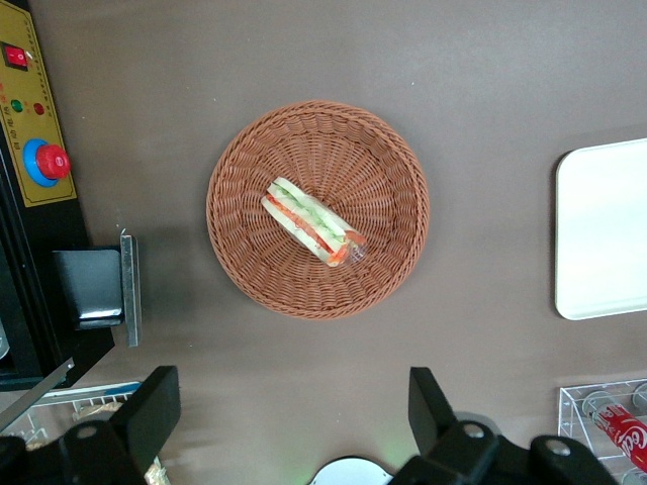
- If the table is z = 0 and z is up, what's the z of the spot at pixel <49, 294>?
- It's 5 inches up.
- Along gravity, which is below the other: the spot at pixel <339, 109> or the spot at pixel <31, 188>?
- The spot at pixel <339, 109> is lower.
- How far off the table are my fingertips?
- The drop is 17 inches.
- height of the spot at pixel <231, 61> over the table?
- Its height is 0 inches.
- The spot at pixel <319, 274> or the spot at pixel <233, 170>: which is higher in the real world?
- It's the spot at pixel <233, 170>.
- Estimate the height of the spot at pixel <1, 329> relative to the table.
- It's 6 inches up.
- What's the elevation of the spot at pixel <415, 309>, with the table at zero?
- It's 0 inches up.
